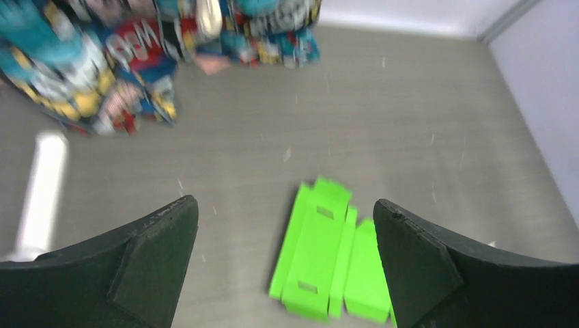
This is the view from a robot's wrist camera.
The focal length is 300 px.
Report the depth value at the spot at pixel <385, 65>. Answer in mm. A rough figure will do. Use a full sentence. The spot at pixel <385, 65> appears at a camera distance of 684 mm.
what is distance of the spot at pixel <351, 281> to the camera
Answer in mm. A rough figure will do. Use a full sentence. In this image, the depth of the spot at pixel <351, 281> is roughly 476 mm.
which of the spot at pixel <449, 236> and the spot at pixel <140, 121> does the camera see from farther away
Use a full sentence. In this photo, of the spot at pixel <449, 236> and the spot at pixel <140, 121>, the more distant one is the spot at pixel <140, 121>.
At what distance from the camera does the spot at pixel <434, 14> appear? Answer in mm. A rough figure will do. Use a full sentence. The range from the camera to the spot at pixel <434, 14> is 752 mm.
Could you estimate how far the spot at pixel <62, 88> is from the camera? Answer in mm. A rough figure will do. Use a full sentence. The distance between the lens and the spot at pixel <62, 88> is 428 mm.
The spot at pixel <429, 314> is how far from the camera? Answer in mm. A rough figure will do. Use a full sentence. Relative to the camera, the spot at pixel <429, 314> sits at a depth of 88 mm.
